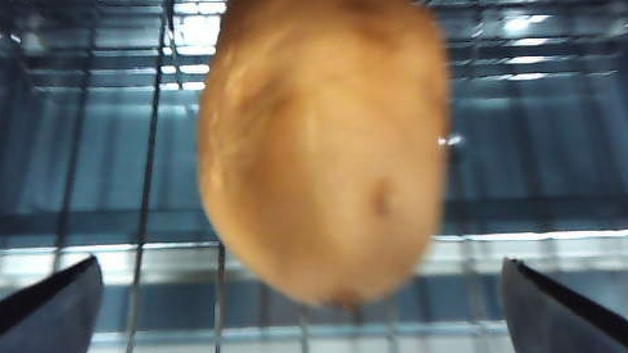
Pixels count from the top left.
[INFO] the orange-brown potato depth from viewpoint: 121 millimeters.
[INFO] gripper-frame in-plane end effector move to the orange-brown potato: Right 3 millimeters, up 36 millimeters.
